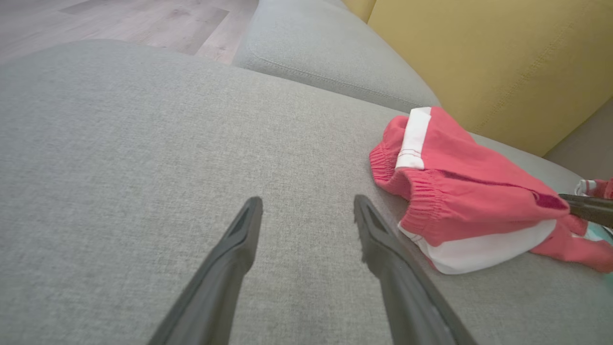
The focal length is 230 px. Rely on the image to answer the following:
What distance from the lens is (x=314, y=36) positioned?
60.6 cm

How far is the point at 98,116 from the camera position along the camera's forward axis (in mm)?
185

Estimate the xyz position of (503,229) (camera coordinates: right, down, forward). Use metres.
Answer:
(0.142, 0.034, 0.164)

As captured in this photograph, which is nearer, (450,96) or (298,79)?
(298,79)

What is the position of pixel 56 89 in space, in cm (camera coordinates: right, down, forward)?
(-22.5, -8.4, 19.7)

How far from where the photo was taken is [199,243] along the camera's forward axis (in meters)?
0.137

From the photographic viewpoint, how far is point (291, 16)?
0.704 meters

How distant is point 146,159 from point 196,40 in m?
1.442

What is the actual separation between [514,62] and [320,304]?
693 mm

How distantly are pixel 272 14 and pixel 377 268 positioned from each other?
2.754 ft

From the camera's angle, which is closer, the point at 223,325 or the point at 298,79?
the point at 223,325

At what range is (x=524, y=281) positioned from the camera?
0.615 ft

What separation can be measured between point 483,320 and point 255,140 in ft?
0.729

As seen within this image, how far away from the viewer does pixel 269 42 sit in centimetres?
52.4

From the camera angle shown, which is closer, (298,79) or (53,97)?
(53,97)

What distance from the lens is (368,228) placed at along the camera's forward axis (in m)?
0.085

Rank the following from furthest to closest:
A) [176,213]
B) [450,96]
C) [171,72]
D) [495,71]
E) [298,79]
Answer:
[450,96] > [495,71] > [298,79] > [171,72] > [176,213]

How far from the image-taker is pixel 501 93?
54.0 cm

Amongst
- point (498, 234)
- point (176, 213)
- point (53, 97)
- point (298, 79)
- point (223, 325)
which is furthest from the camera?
point (298, 79)

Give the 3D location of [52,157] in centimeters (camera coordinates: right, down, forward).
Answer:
(-17.0, -1.7, 14.8)

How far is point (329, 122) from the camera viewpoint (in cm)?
27.3

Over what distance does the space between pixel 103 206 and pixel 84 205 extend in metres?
0.011

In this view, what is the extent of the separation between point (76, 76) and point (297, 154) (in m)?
0.234
